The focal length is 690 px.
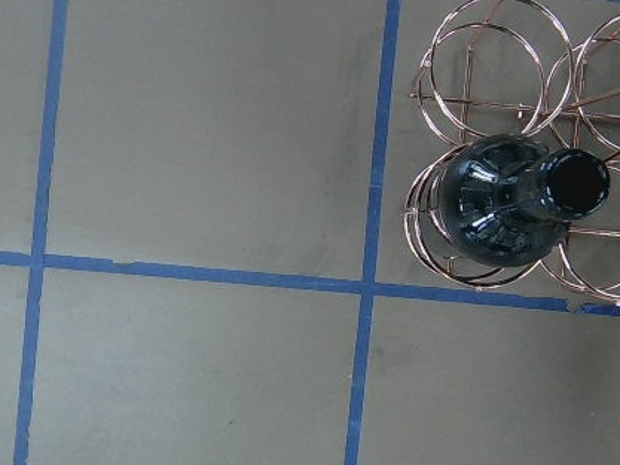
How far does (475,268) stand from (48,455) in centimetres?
34.9

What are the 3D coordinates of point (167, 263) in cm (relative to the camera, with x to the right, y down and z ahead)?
(-10.6, 2.3, 52.6)

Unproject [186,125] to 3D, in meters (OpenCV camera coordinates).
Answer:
(-0.091, -0.079, 0.525)

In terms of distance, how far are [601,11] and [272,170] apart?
0.278 metres

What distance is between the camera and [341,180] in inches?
20.54

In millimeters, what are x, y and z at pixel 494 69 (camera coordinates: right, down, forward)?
(139, -124, 518)

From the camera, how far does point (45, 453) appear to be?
1.732 ft

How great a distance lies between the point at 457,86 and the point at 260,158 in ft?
0.516

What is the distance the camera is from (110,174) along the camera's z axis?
0.527 meters

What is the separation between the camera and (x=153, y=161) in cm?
52.6

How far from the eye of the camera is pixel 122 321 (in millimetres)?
526

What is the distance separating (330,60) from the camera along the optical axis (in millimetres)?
522

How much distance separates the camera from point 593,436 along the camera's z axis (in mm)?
514

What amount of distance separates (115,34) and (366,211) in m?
0.226

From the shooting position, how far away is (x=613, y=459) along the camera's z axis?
0.514 meters

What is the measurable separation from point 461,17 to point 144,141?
0.836 feet

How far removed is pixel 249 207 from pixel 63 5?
0.200 metres

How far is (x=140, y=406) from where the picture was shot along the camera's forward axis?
0.526 meters
